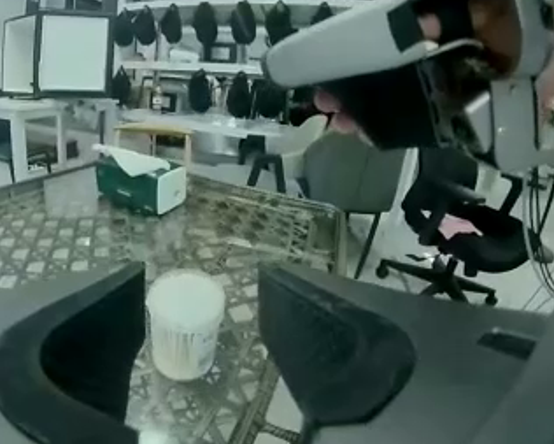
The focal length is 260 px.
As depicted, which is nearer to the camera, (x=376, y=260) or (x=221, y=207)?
(x=221, y=207)

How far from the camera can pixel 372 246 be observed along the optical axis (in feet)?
5.857

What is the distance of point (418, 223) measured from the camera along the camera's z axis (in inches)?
46.77

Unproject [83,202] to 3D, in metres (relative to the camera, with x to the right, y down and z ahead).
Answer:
(-0.364, -0.017, 0.423)

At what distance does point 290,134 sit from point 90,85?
1.147 metres

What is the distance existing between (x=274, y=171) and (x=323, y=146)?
0.231 m

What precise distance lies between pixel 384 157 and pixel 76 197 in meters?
1.084

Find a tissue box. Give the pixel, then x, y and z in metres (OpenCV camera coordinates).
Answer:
(141,179), at (-0.225, -0.062, 0.401)

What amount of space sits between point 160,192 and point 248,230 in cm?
16.3

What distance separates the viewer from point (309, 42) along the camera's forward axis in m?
0.101

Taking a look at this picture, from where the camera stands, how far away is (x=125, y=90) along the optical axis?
1416 mm

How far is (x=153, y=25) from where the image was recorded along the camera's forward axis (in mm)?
1223

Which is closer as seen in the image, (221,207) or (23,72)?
(221,207)

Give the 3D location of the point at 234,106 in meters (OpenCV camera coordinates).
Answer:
(-0.229, -0.658, 1.410)

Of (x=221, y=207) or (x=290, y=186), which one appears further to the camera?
(x=290, y=186)

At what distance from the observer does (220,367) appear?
0.244 meters

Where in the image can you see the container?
[184,325]

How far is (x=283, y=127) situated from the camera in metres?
1.639

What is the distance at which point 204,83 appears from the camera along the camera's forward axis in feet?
4.467
